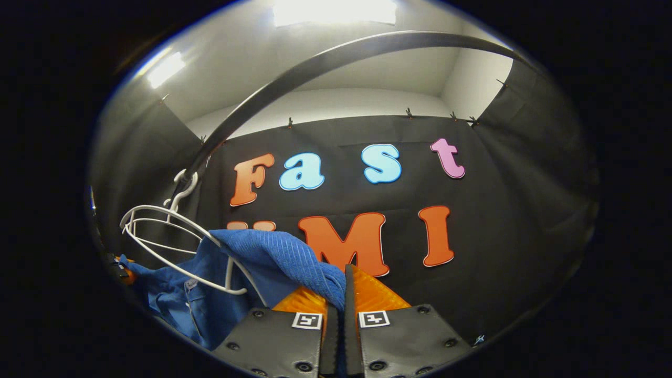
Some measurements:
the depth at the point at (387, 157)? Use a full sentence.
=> The point at (387, 157) has a depth from the camera of 85.0 centimeters.
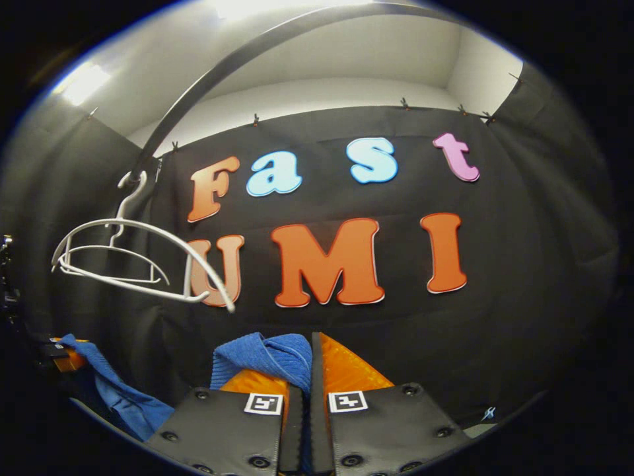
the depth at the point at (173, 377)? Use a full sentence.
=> The point at (173, 377) has a depth from the camera of 68.7 centimeters.
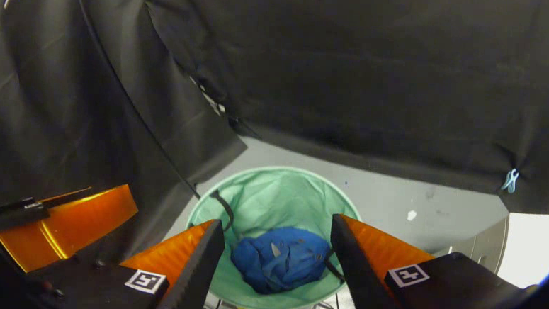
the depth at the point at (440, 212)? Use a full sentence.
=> The point at (440, 212) has a depth from the camera of 73.4 centimeters.
